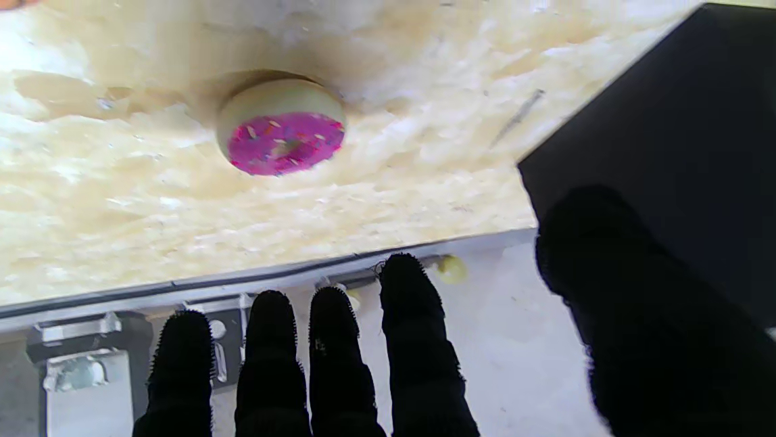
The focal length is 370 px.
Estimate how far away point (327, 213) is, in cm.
32.0
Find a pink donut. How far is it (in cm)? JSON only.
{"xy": [283, 143], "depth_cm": 16.8}
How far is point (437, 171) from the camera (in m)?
0.283
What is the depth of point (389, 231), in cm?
41.2
